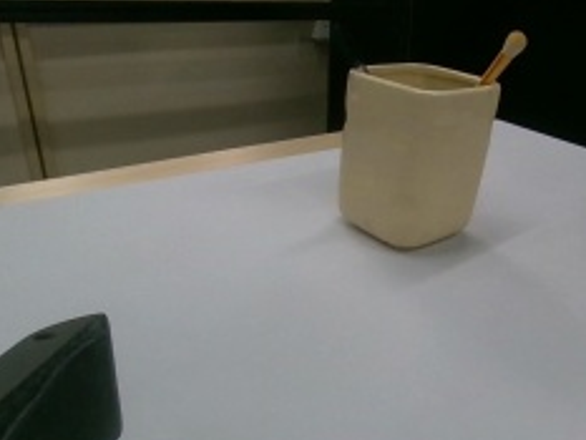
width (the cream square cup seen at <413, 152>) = 9.9 cm.
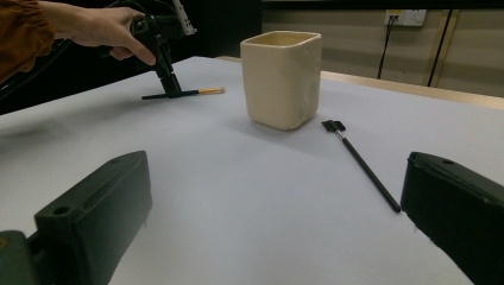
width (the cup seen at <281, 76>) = 9.6 cm.
